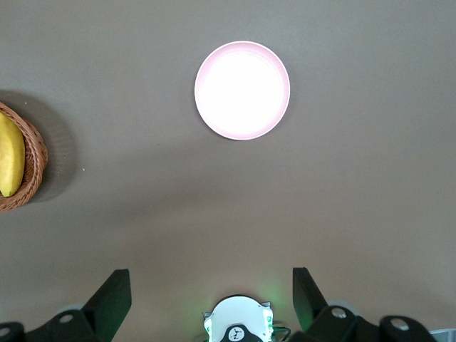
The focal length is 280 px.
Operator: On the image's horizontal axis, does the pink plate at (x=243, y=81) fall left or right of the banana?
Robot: Right.
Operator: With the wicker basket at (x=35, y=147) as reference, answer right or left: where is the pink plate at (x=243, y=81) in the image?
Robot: Right.
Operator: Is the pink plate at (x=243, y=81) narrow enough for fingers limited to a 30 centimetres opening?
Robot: Yes.
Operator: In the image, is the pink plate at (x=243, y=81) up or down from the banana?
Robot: Up.
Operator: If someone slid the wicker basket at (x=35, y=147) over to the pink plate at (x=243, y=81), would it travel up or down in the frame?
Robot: Up.
